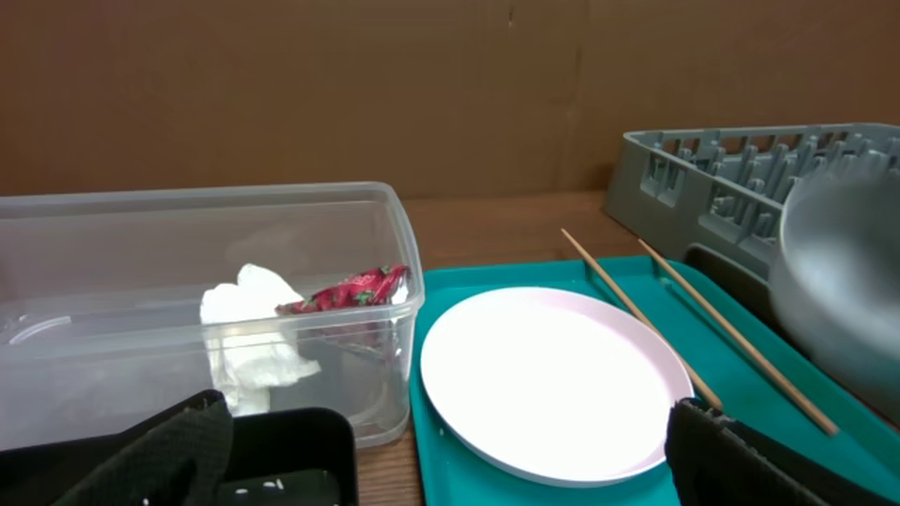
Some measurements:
- The teal tray at (861, 454), relative to the gripper: left side or right side?
- Relative to my fingers, the teal tray at (861, 454) is on my right.
- right of the claw: the white tissue at (258, 363)?
- No
- What distance separates the white plate at (554, 380) from the camera?
- The range from the camera to the white plate at (554, 380) is 33 centimetres.
